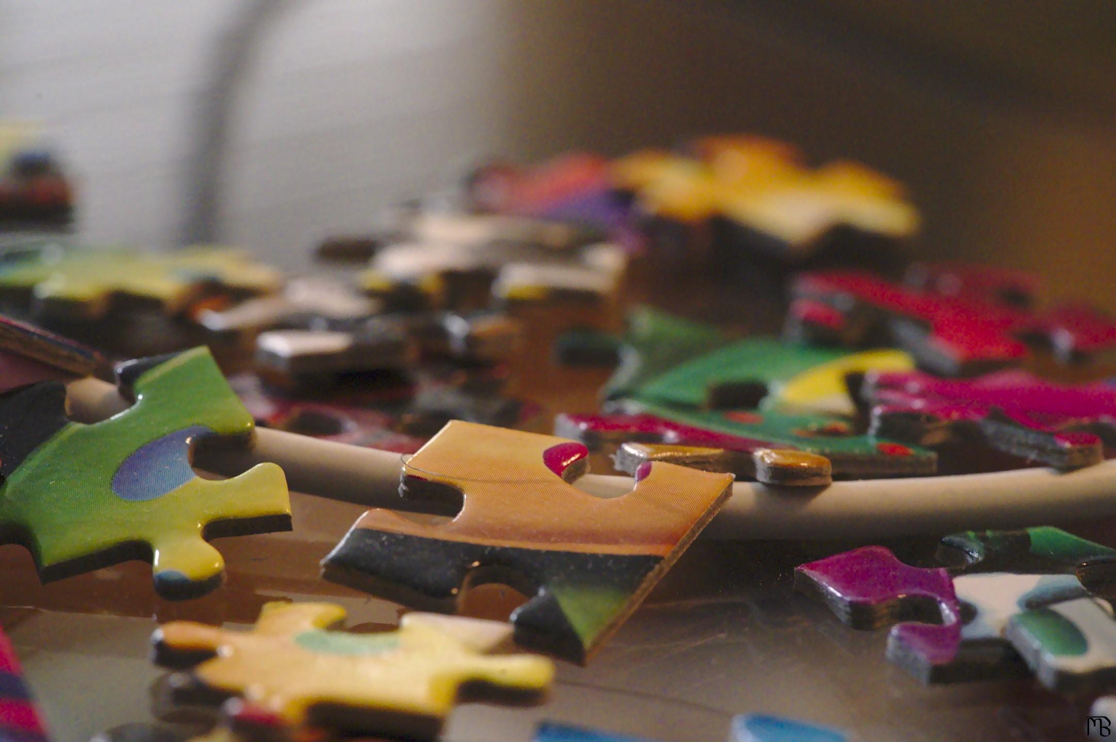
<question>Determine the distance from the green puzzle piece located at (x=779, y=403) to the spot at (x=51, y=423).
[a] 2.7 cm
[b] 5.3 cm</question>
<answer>[b]</answer>
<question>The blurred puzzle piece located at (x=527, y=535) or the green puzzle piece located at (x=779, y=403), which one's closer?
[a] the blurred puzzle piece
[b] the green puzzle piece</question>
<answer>[a]</answer>
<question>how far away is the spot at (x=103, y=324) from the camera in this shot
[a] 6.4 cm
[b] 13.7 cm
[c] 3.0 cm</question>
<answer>[b]</answer>
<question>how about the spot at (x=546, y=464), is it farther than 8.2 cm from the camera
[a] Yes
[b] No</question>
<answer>[a]</answer>
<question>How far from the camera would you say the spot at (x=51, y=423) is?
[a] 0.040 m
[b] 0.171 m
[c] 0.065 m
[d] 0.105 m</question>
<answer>[d]</answer>
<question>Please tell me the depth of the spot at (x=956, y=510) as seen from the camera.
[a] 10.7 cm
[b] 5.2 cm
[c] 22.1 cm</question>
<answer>[a]</answer>
